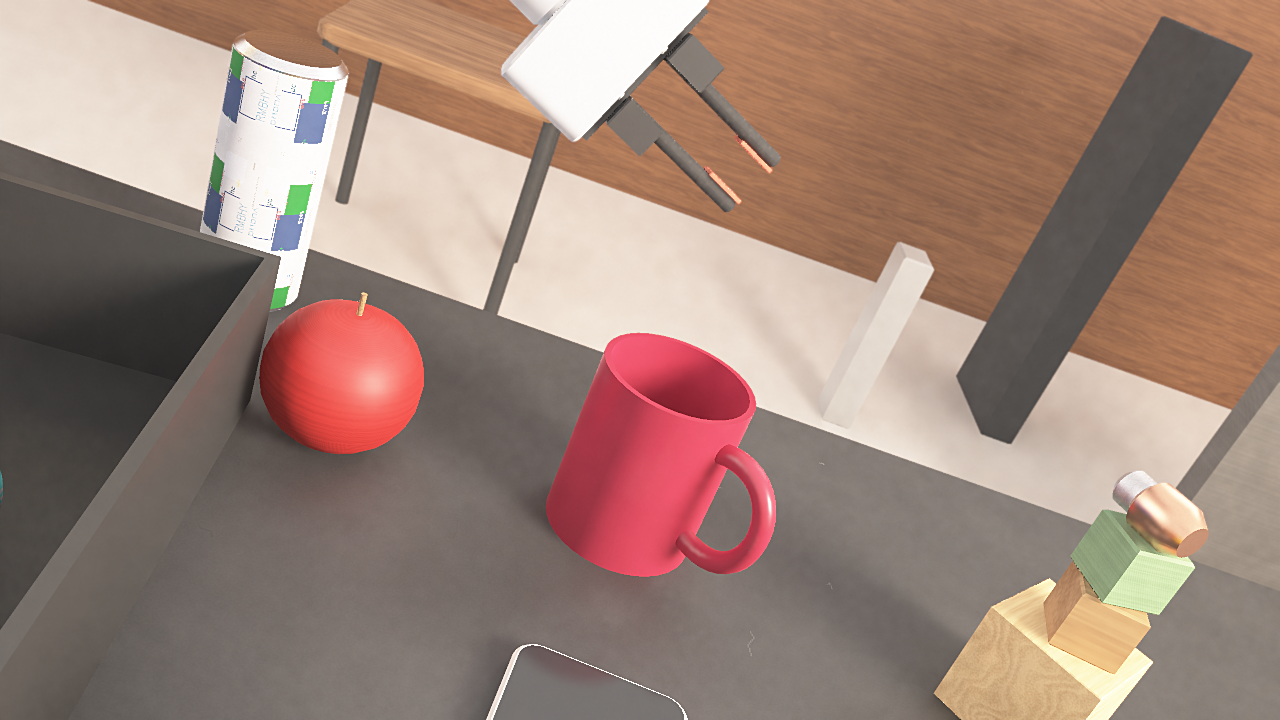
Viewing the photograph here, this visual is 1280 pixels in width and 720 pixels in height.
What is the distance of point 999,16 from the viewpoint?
270.7 centimetres

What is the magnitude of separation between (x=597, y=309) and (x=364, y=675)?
1.89m

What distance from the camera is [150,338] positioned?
0.46m

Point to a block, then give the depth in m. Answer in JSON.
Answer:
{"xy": [1091, 623], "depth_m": 0.432}

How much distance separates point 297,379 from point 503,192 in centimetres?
225.2

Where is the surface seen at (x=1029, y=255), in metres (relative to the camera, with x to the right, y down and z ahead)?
(0.902, -0.242, 2.458)

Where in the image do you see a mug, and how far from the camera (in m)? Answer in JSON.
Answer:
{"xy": [658, 461], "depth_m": 0.443}

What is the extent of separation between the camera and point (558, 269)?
7.732ft

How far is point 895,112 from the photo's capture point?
2828 millimetres

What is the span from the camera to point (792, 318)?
2.59 m

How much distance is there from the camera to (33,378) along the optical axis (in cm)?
44.2

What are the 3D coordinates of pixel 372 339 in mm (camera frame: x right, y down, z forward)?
(-112, -9, 446)

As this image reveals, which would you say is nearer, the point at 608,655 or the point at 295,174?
the point at 608,655

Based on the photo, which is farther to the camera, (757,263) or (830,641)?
(757,263)

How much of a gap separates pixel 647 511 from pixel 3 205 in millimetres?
293

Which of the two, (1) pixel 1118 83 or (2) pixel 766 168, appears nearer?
(2) pixel 766 168

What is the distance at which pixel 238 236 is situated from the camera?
0.52 m

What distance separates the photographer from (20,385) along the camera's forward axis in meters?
0.43

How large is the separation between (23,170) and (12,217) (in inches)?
7.27
